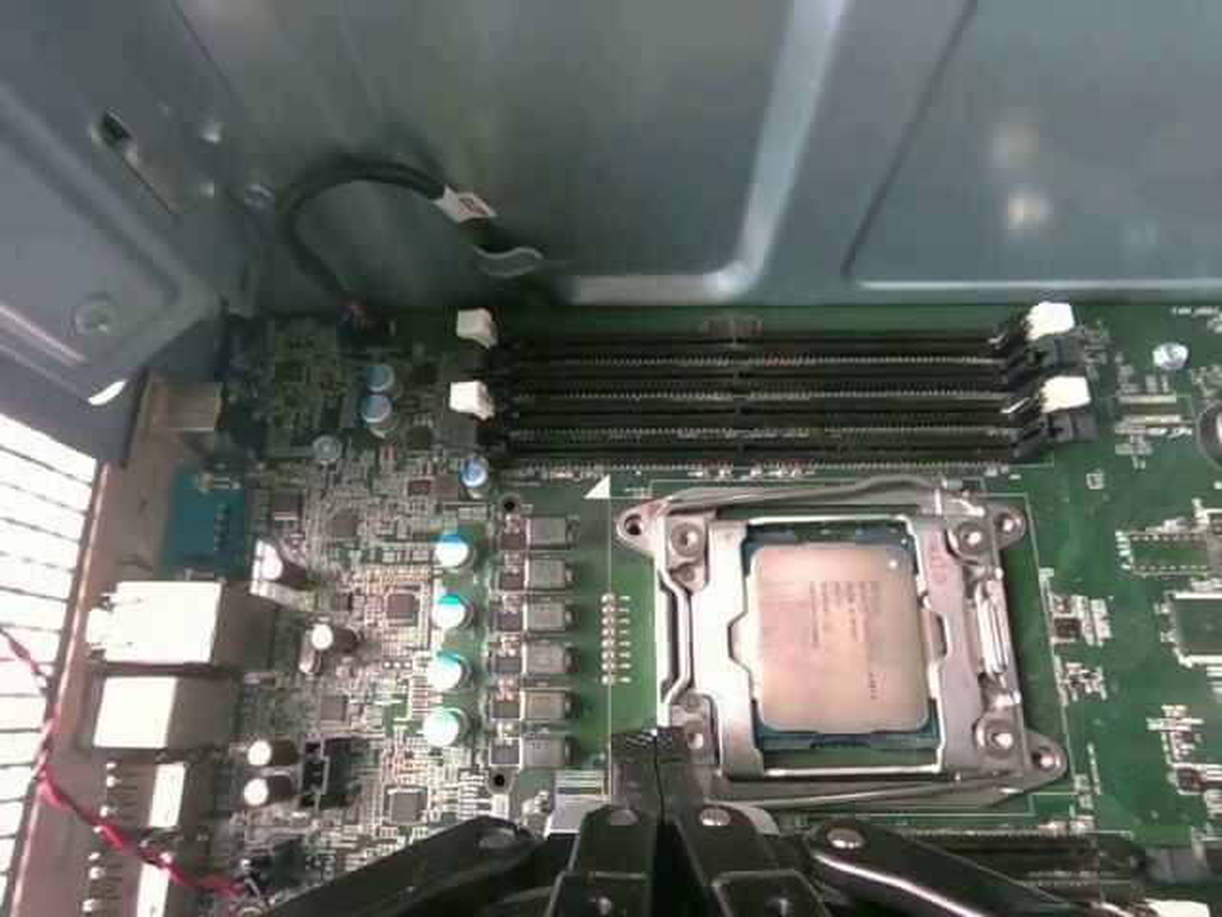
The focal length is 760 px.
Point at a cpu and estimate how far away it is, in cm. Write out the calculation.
Position in the image: (841, 640)
Endpoints: (824, 542), (833, 733)
Apparent size = √((833 - 824)² + (733 - 542)²) = 191 px
True size ≈ 4.3 cm
Depth = focal length × true size / apparent size = 760 × 4.3 / 191 = 17.1 cm
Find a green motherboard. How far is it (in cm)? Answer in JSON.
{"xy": [384, 633], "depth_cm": 18.6}
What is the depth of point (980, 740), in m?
0.169
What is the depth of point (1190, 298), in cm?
20.8
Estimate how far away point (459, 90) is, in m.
0.143
